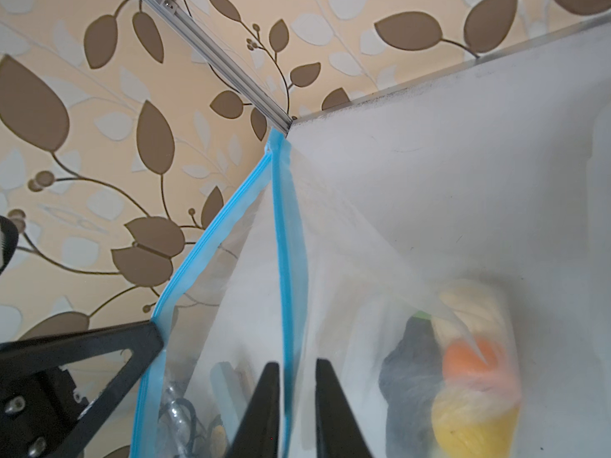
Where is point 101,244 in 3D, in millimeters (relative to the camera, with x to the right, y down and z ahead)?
(-428, 29, 575)

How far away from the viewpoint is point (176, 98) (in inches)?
25.81

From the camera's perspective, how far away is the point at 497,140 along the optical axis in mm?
394

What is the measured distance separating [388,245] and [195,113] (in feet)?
1.84

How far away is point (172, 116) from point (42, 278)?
0.41 metres

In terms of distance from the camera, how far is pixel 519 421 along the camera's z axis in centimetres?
27.8

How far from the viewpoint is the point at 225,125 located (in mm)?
746

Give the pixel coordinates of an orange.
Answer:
(468, 361)

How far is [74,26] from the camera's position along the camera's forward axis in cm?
51.7

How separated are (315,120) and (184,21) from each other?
1.236ft

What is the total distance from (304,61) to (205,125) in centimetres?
28.9

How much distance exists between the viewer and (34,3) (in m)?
0.48

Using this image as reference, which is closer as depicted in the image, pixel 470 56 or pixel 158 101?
pixel 470 56

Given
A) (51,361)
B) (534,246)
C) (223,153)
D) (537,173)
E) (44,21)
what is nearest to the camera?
(51,361)

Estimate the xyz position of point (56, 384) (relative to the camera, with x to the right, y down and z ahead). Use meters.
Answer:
(-0.135, 0.079, 0.151)

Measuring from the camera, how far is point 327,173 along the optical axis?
61.3 centimetres

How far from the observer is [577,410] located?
25.7cm

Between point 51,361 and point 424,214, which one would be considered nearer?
point 51,361
